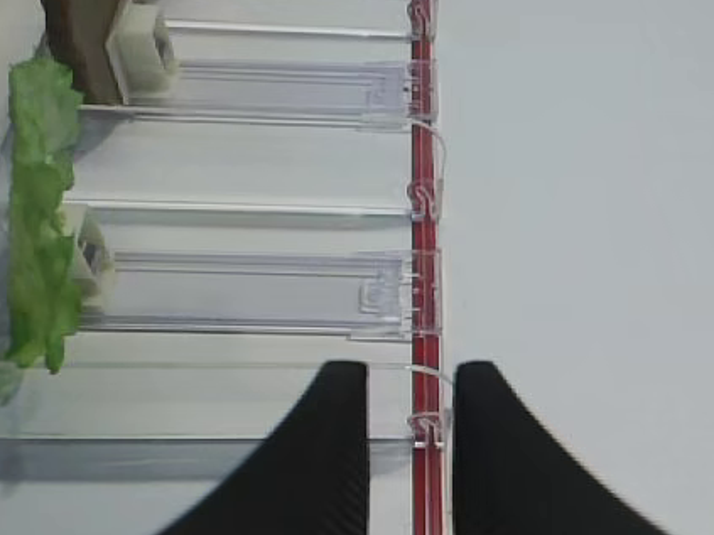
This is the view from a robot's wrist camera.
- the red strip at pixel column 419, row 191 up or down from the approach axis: Down.
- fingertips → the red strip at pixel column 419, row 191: 10 inches.
